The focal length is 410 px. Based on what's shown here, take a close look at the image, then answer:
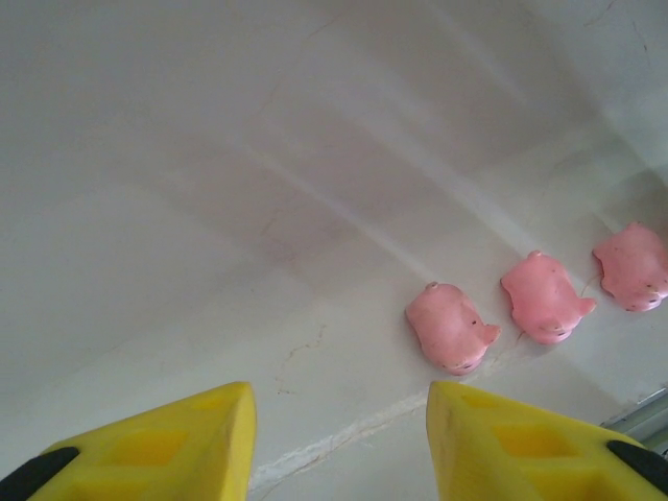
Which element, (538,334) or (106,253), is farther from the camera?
(538,334)

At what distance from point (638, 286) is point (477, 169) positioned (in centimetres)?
10.4

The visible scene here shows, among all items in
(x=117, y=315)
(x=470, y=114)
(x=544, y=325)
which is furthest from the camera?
(x=470, y=114)

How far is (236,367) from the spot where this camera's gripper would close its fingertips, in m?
0.106

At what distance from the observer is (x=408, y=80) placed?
216 mm

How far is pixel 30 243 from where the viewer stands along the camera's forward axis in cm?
17.3

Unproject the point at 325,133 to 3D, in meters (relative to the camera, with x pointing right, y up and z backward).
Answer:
(-0.005, 0.058, -0.204)

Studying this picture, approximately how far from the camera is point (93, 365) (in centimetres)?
17.5

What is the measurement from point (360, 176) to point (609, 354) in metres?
0.173

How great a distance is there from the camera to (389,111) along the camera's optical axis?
213 mm

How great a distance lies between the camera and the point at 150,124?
18.7 cm

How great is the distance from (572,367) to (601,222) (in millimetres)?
85

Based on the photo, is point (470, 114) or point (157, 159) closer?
point (157, 159)

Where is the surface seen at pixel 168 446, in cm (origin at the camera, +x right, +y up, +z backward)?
(-2.9, -3.4, -7.1)

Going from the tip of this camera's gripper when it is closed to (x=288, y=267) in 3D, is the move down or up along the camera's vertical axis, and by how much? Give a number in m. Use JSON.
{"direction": "up", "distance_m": 0.026}

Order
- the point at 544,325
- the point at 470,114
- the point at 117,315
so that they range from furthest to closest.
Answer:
the point at 470,114 → the point at 544,325 → the point at 117,315

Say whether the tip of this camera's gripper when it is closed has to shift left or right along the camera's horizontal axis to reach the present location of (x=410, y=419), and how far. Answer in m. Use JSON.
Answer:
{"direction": "right", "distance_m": 0.036}

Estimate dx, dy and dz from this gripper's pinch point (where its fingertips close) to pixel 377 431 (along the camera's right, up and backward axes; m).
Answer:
(0.019, -0.053, -0.105)

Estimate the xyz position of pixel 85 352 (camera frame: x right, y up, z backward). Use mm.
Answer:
(-107, -44, -175)

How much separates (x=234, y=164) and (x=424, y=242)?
0.102m

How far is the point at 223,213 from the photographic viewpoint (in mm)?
191

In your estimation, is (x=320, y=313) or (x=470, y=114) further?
(x=470, y=114)

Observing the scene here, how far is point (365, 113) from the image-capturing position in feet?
0.688

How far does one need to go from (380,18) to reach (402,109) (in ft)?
0.165

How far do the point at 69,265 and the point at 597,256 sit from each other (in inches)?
10.59

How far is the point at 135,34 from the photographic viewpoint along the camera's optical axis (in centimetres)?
18.9

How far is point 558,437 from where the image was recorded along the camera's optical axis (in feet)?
0.218
